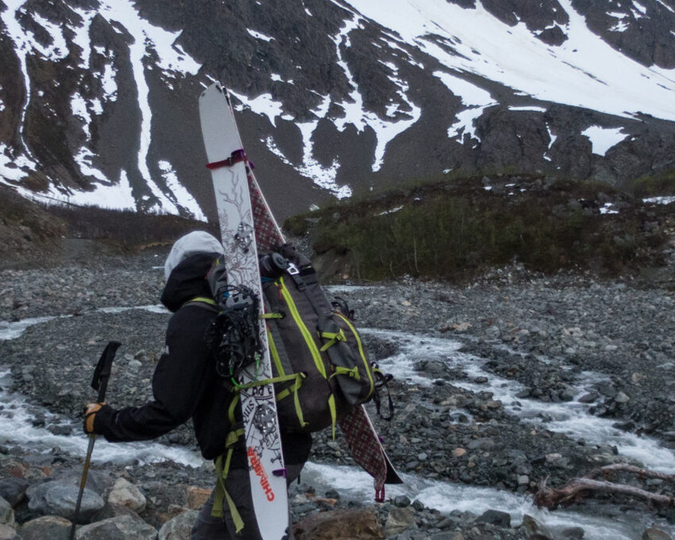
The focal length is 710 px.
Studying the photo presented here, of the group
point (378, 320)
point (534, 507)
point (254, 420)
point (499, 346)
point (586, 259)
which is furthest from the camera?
point (586, 259)

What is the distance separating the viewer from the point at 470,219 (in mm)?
44727

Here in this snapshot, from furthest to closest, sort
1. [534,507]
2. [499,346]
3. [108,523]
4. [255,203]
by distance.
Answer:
[499,346]
[534,507]
[108,523]
[255,203]

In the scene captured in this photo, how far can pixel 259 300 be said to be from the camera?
339 centimetres

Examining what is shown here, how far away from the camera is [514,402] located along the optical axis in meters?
13.0

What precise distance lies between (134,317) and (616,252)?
90.1ft

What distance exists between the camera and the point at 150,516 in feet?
20.3

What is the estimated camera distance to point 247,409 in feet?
10.9

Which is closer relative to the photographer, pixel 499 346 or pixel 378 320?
pixel 499 346

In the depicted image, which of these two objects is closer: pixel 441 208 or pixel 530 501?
pixel 530 501

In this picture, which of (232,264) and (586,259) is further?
(586,259)

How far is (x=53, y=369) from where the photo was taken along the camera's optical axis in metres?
14.5

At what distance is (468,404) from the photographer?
40.4 feet

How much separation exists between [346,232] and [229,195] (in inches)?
1771

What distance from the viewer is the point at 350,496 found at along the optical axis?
8.85 metres

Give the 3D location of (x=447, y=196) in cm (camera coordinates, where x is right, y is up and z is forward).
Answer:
(742, 494, 4896)

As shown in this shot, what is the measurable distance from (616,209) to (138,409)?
42.1m

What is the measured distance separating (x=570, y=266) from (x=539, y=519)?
33.4 m

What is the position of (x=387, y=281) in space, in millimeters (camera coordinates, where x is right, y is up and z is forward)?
(2958, -757, 42800)

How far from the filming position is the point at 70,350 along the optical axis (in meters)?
16.3

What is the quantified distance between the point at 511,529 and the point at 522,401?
6442 mm

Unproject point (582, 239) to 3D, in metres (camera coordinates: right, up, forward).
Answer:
(13.65, 1.67, 40.71)

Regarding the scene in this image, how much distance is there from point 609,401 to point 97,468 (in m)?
8.64
